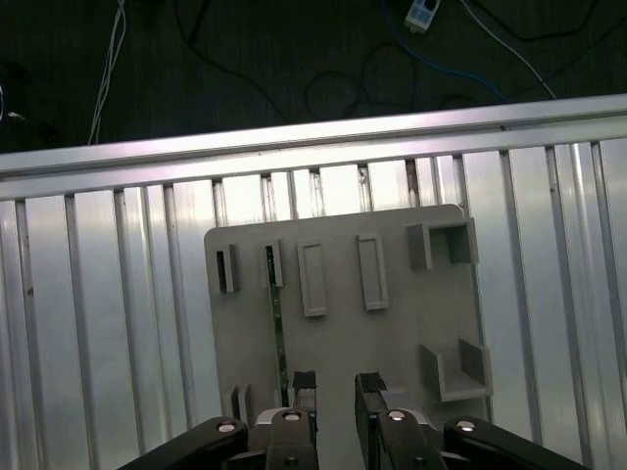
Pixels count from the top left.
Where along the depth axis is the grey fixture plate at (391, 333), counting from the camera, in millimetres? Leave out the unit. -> 305
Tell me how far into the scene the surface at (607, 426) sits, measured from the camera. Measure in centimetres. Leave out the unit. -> 31.6
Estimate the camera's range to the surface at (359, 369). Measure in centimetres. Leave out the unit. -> 30.3
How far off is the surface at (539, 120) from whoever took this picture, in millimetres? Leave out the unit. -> 323
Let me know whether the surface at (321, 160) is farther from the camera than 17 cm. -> Yep
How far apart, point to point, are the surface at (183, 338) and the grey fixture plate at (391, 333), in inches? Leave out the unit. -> 6.5
